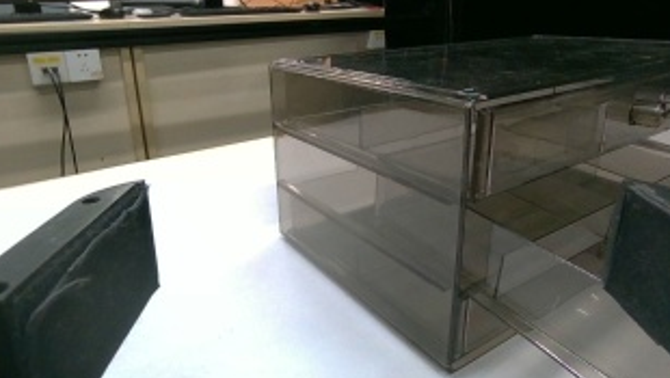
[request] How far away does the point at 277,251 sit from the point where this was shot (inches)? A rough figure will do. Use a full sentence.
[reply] The depth of the point at 277,251 is 11 in.
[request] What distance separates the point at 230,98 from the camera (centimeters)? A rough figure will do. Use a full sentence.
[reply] The camera sees the point at 230,98 at a depth of 117 cm.
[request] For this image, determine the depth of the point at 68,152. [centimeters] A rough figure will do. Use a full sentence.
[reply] The z-distance from the camera to the point at 68,152 is 101 cm.
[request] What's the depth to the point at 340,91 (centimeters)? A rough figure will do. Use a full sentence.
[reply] The distance between the lens and the point at 340,91 is 21 cm.
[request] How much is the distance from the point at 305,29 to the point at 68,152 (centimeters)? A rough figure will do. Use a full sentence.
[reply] A straight line from the point at 305,29 to the point at 68,152 would be 65 cm long.
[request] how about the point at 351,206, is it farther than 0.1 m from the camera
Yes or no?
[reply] Yes.
